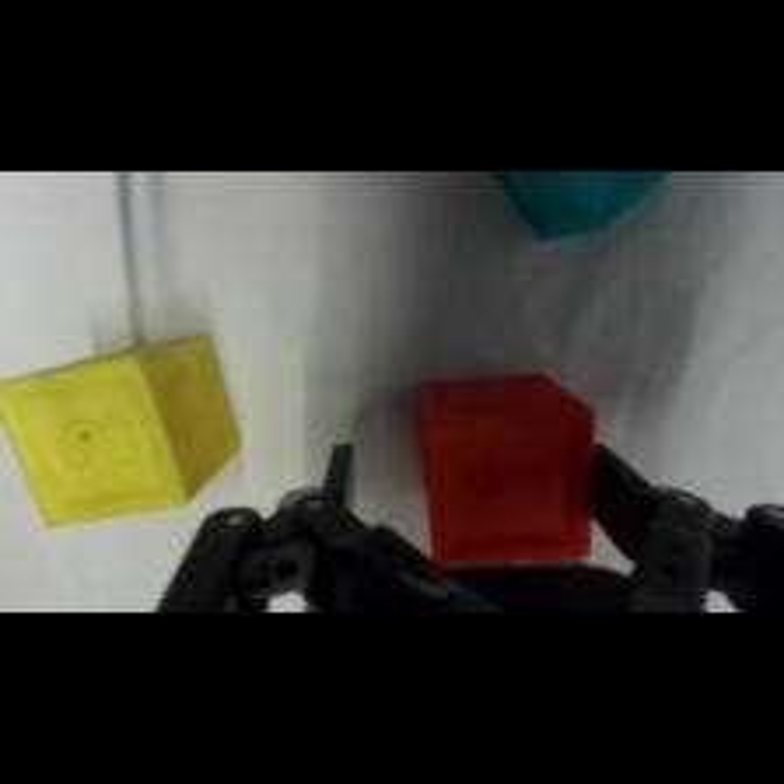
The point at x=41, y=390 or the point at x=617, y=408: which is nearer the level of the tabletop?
The point at x=617, y=408
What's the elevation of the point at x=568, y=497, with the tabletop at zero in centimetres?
5.0 cm
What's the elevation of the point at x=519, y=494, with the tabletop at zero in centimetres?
5.1 cm
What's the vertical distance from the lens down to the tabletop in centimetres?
18.5 cm
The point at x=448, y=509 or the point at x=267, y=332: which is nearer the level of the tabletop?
The point at x=267, y=332
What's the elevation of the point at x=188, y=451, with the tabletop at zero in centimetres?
4.0 cm
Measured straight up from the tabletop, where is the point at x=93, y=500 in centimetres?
5.1 cm
